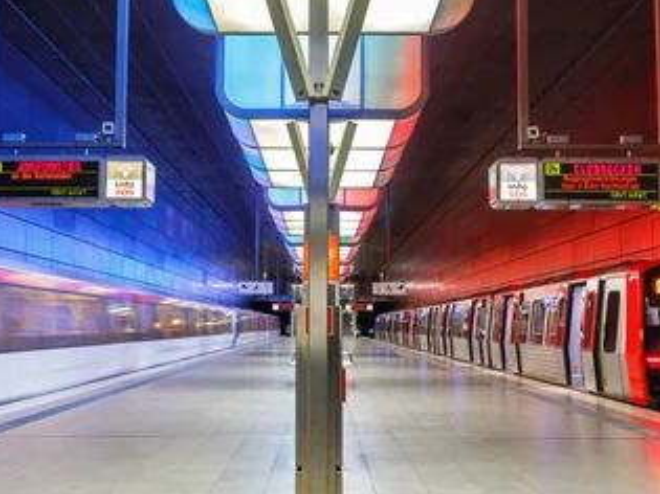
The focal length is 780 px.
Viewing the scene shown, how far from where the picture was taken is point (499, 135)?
24.1 metres

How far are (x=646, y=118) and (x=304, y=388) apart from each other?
45.7 feet

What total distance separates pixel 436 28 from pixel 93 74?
14.5 meters

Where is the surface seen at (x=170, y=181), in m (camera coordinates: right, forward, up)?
(-6.47, 31.73, 2.68)

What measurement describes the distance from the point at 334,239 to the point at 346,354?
692 millimetres

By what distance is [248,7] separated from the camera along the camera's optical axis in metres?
6.43

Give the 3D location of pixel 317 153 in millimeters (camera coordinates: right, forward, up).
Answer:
(-70, 4318, 514)

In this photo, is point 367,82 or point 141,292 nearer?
point 367,82

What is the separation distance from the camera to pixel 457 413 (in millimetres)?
11097

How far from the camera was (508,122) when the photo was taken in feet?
74.8

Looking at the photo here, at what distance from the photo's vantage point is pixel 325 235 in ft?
13.9

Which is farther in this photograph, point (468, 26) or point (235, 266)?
point (235, 266)

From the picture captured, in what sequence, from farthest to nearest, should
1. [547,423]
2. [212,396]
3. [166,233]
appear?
1. [166,233]
2. [212,396]
3. [547,423]

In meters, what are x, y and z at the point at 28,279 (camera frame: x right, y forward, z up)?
(-5.34, 13.80, -0.57)

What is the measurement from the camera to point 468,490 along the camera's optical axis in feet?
20.1

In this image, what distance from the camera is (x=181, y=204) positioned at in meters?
35.1

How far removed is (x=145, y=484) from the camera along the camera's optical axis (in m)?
6.30

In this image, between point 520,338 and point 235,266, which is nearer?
point 520,338

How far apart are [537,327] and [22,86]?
13.1 meters

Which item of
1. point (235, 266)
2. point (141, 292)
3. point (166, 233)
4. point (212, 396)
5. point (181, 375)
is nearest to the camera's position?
point (212, 396)

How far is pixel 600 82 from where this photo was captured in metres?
18.3

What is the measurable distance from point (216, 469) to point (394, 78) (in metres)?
8.37

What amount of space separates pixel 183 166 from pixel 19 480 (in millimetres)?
25586
